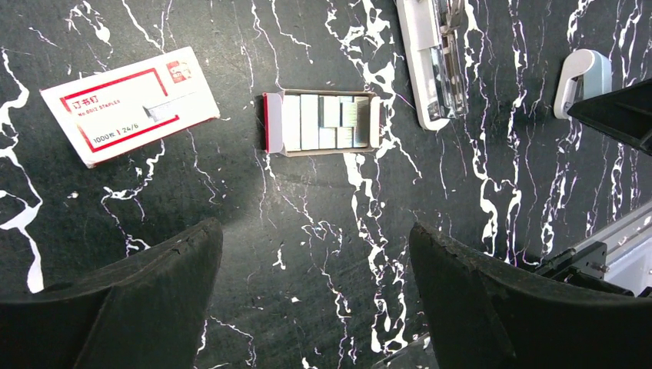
Query: Quick one: depth of the black marbled table at [307, 322]?
Options: 8.6 centimeters | 12.3 centimeters | 17.6 centimeters | 25.1 centimeters
Result: 25.1 centimeters
Query: is the camera less than 40 centimeters away from the open tray at [269, 123]
Options: No | Yes
Result: Yes
Query: Estimate depth: the stapler at [434, 61].
Options: 43.9 centimeters | 23.5 centimeters | 12.6 centimeters
Result: 23.5 centimeters
Query: How do the spot at pixel [545, 22] and the spot at pixel [36, 226] compare, which is closer to the camera?
Options: the spot at pixel [36, 226] | the spot at pixel [545, 22]
Result: the spot at pixel [36, 226]
Query: Based on this photo, what's the distance between the stapler at [434, 61] and the black marbled table at [307, 322]?
Options: 21.3 centimeters | 39.0 centimeters
Result: 21.3 centimeters
Query: How much farther from the viewer is the spot at pixel [52, 143] than the spot at pixel [501, 303]?
Options: 12.5 centimeters | 26.8 centimeters | 18.3 centimeters | 8.6 centimeters
Result: 8.6 centimeters
Query: What is the true 3D distance from the spot at pixel [231, 216] to the open tray at [269, 123]?
Options: 2.5 centimeters | 1.6 centimeters | 6.3 centimeters | 3.9 centimeters
Result: 6.3 centimeters
Query: More than 10 centimeters between the camera and the spot at pixel [261, 339]?
Options: Yes | No
Result: Yes
